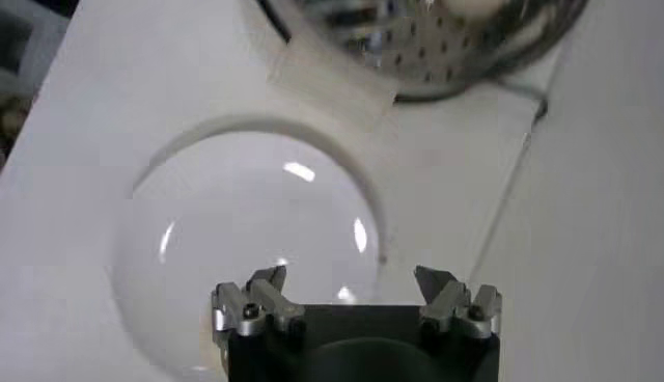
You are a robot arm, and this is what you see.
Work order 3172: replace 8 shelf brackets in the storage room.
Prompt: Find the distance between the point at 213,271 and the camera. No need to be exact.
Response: 387 mm, roughly.

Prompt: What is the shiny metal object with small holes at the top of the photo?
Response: It is a round metal container with a perforated surface, like a steamer or colander.

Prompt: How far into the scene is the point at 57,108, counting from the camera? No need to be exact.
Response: The point at 57,108 sits about 346 mm away.

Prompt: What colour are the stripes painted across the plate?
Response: The plate has no stripes; it is plain white.

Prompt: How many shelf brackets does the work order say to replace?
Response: The work order says to replace 8 shelf brackets.

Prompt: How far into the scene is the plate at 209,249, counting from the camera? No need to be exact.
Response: The camera is 385 mm from the plate at 209,249.

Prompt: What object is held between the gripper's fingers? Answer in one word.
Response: Nothing

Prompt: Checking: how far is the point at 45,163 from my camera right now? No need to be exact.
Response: The camera is 347 mm from the point at 45,163.

